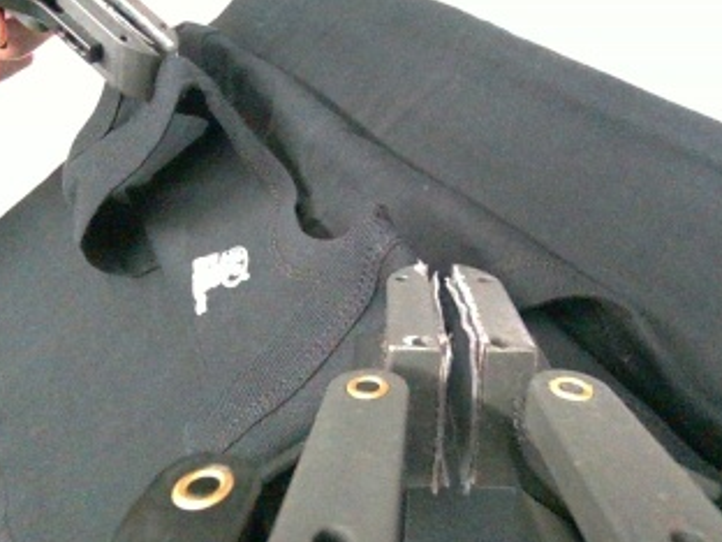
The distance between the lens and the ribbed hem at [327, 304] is 17.5 centimetres.
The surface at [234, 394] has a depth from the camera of 18.4 centimetres.
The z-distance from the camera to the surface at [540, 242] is 16.6 centimetres.
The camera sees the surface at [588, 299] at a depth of 12.7 centimetres.
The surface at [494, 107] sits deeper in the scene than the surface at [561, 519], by 14.1 centimetres.
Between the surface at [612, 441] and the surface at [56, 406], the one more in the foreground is the surface at [612, 441].
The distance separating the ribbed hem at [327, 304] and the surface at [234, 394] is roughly 4.8 centimetres.
